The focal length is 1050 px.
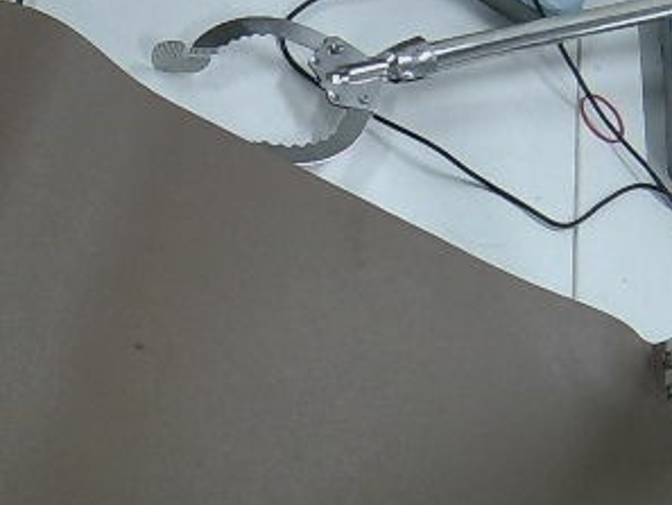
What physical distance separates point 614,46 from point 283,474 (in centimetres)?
59.1

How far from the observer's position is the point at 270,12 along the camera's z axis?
0.674 m

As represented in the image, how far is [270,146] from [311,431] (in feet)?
0.815

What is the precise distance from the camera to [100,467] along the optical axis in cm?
34.0

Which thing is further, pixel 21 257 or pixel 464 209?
pixel 464 209

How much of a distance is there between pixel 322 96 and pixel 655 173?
0.288 m

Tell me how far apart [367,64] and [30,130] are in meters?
0.294

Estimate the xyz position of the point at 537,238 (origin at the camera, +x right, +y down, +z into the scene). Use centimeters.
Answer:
(13.0, -0.8, 69.8)

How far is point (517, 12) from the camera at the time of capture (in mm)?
789

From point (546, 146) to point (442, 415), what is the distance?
14.44 inches

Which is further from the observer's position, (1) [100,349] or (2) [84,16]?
(2) [84,16]

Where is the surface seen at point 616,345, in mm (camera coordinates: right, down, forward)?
(132, 44, 506)

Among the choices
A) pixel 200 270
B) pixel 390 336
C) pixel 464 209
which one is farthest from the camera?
pixel 464 209

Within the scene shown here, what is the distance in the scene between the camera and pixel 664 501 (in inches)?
18.58

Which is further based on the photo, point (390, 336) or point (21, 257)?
point (390, 336)

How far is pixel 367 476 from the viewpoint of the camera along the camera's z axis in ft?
1.296

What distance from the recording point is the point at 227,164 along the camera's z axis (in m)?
0.439

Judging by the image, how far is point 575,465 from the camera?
455mm

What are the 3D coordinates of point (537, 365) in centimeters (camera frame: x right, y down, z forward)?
(8.9, 5.1, 47.3)

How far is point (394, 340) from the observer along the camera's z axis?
1.434 ft

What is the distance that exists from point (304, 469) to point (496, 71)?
0.454 metres

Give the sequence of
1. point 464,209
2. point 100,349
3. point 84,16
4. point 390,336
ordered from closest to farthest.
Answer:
point 100,349
point 390,336
point 84,16
point 464,209

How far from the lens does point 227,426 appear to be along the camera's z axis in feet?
1.226
